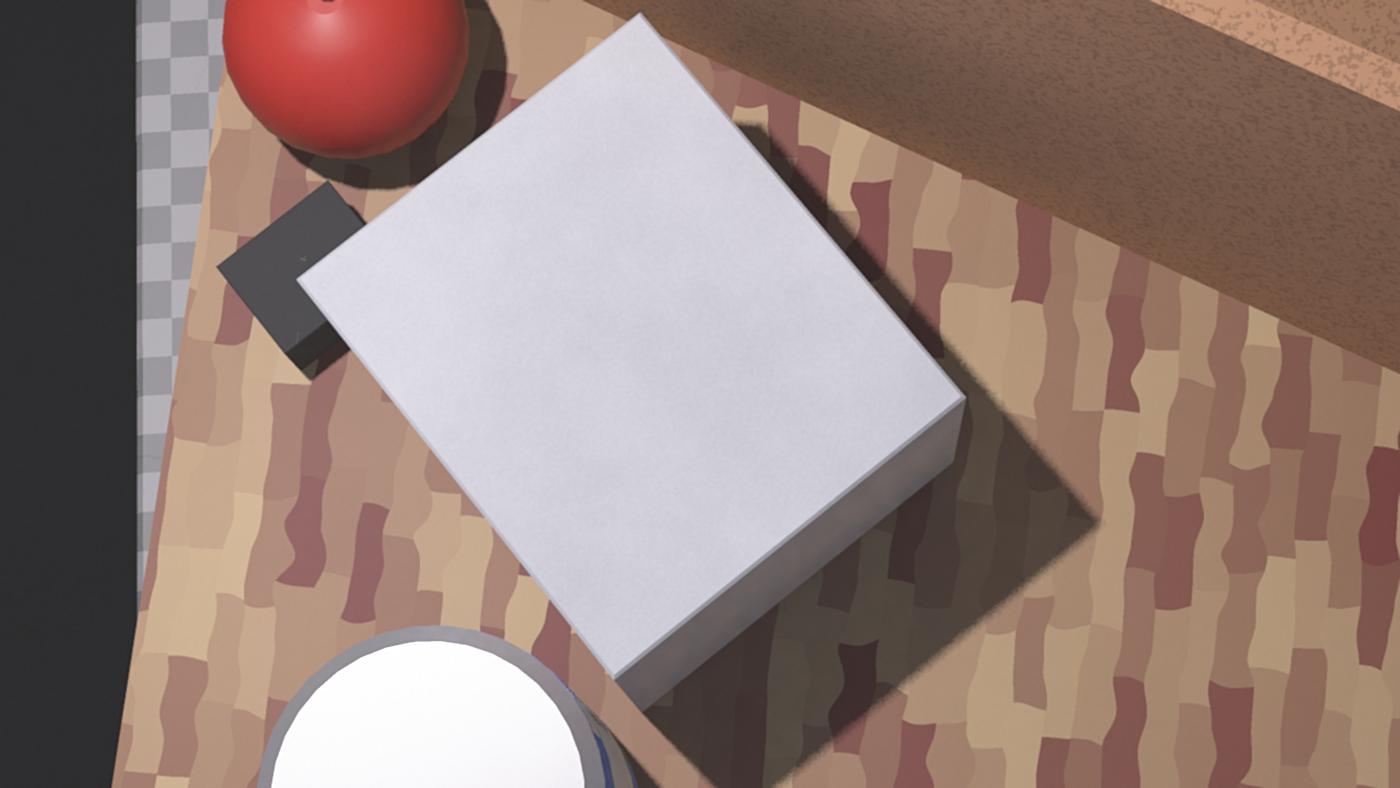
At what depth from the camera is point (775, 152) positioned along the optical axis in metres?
0.712

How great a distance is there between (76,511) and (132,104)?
221mm

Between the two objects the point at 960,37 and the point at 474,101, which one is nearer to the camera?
the point at 960,37

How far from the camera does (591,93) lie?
63.2 cm

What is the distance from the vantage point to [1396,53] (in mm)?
705

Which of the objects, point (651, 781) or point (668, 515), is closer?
point (668, 515)

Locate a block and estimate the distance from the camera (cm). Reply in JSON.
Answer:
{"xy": [283, 262], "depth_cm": 69.1}

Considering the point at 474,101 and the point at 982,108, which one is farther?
the point at 474,101

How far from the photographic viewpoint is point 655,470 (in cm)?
61.3

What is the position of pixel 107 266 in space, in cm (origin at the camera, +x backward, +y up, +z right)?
(-145.2, 6.7, -31.3)

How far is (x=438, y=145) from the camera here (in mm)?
717

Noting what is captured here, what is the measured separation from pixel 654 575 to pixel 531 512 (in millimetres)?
31

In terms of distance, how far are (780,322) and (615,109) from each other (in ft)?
0.207

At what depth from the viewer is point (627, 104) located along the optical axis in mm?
631

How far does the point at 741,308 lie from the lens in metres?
0.619

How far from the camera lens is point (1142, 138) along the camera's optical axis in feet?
2.020

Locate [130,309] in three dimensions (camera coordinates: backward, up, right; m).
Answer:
(-1.446, 0.044, -0.300)

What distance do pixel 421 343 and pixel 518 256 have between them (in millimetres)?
30
